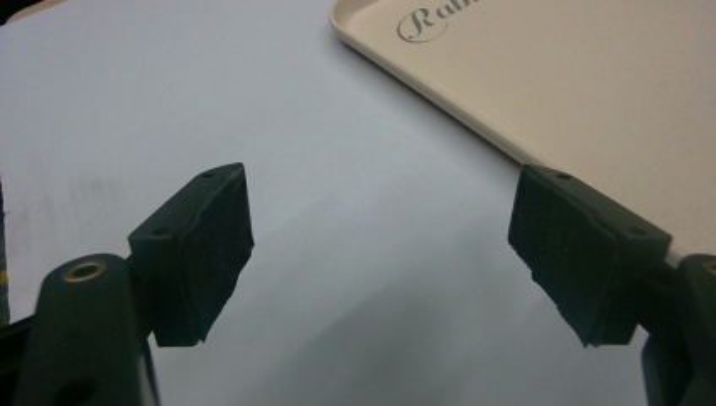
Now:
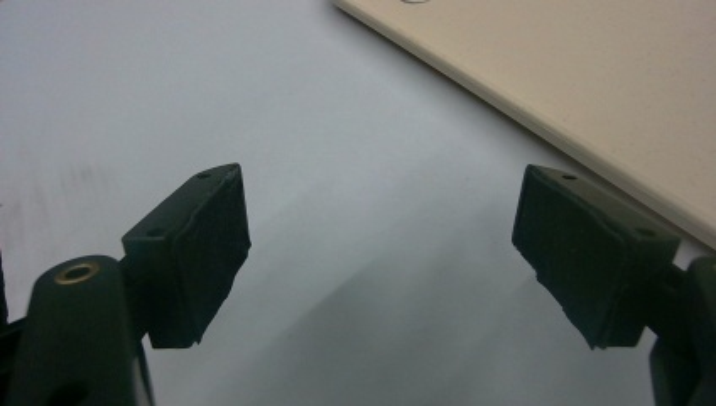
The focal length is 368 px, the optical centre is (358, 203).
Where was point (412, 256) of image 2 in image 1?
[410, 275]
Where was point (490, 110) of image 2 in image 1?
[484, 143]
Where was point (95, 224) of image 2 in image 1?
[103, 233]
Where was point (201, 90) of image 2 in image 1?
[212, 111]
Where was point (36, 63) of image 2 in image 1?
[51, 77]
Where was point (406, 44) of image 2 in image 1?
[407, 79]
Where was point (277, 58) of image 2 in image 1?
[286, 85]
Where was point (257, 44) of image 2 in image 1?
[267, 71]
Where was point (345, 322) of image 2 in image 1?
[344, 335]
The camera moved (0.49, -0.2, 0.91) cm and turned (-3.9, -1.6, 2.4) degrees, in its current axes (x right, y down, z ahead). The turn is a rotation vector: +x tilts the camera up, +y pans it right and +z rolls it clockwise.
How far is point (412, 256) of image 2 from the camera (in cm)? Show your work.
Match in image 1: (410, 275)
Lens distortion: small
Corrected for the turn = (410, 275) rotated by (3.9, 1.6, -2.4) degrees = (422, 247)
Disparity in x = 422 - 412 = 10 px
Pixels from centre = 422 - 358 = 64 px
Depth = (focal length · move right - pixels from centre · move ahead) / disparity = (368 · 0.49 - 64 · 0.91) / 10 = (180.32 - 58.24) / 10 = 122.08 / 10 = 12.2 cm
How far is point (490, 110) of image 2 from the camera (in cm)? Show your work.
Match in image 1: (484, 143)
Lens distortion: small
Corrected for the turn = (484, 143) rotated by (3.9, 1.6, -2.4) degrees = (494, 111)
Disparity in x = 494 - 490 = 4 px, too small to triangulate
Estimated depth ≈ 15.3 cm
